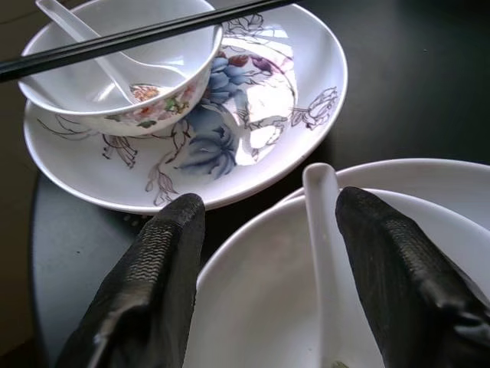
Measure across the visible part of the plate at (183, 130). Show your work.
Physical size: about 18.7 cm
Edges: (55, 183), (346, 65)
Apparent size = sqrt((346 - 55)^2 + (183 - 65)^2) = 314 px
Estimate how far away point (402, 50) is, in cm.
25.7
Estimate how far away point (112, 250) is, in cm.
18.8
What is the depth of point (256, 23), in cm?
25.5
